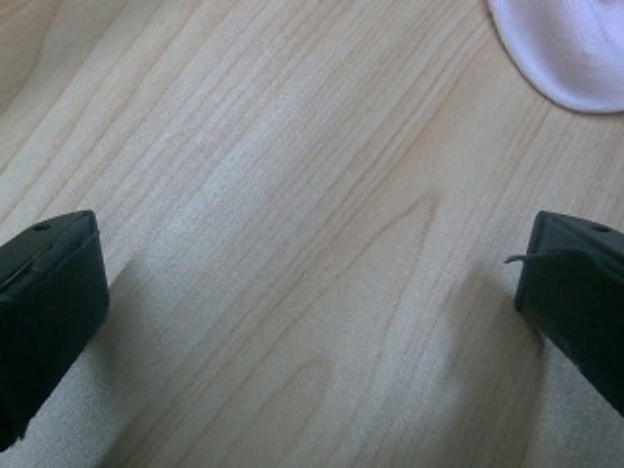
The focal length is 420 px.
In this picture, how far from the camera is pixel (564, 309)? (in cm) The depth is 7.9 cm.
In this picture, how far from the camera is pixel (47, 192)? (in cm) The depth is 10.1 cm.
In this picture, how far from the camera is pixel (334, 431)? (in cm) The depth is 8.6 cm.
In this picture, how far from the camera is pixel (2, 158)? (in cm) The depth is 10.4 cm.
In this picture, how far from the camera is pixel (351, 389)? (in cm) The depth is 8.9 cm.
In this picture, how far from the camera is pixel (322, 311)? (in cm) The depth is 9.5 cm.
